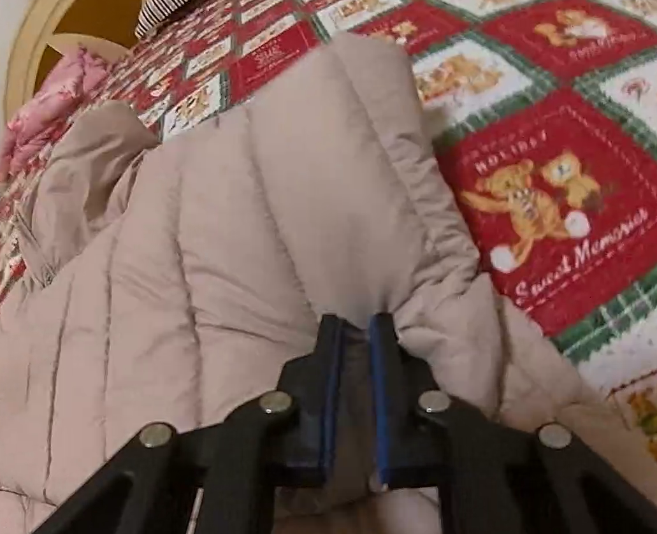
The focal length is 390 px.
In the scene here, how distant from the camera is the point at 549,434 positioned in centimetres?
6.3

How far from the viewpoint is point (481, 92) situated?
0.555ft

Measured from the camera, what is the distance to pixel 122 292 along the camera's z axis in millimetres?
155

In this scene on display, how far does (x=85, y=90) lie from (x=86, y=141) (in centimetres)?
113.6

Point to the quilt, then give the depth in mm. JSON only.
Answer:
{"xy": [653, 176], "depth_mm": 102}

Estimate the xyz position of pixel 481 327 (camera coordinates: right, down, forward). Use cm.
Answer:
(4.2, 1.7, 10.1)

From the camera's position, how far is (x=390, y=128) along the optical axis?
0.426 ft

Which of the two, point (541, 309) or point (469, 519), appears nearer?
point (469, 519)

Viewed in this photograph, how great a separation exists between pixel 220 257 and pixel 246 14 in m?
0.57

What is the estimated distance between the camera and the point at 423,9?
0.26 m

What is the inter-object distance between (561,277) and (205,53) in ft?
1.81

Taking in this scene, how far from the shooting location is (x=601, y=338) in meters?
0.09

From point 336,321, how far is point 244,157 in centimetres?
8.0

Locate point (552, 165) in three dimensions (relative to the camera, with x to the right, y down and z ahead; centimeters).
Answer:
(8.6, -3.7, 12.8)

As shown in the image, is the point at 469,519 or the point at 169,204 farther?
the point at 169,204

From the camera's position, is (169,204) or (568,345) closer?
(568,345)

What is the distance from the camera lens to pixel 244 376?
11.6 centimetres

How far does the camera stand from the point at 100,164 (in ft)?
0.79
